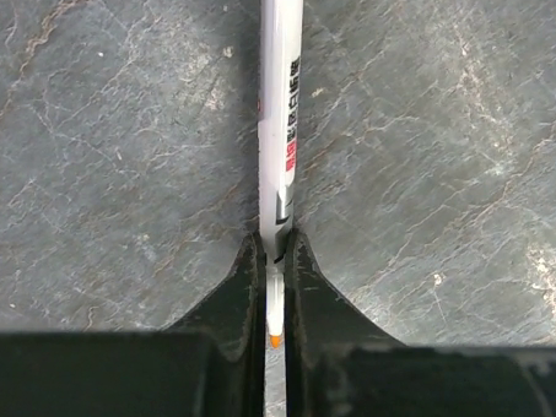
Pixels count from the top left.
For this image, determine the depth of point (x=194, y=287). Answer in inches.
6.3 in
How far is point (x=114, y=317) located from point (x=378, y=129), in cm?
10.9 cm
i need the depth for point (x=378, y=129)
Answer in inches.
5.2 in
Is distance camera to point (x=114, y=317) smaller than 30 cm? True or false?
true
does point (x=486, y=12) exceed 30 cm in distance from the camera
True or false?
false
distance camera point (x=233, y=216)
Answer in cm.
14.8 cm
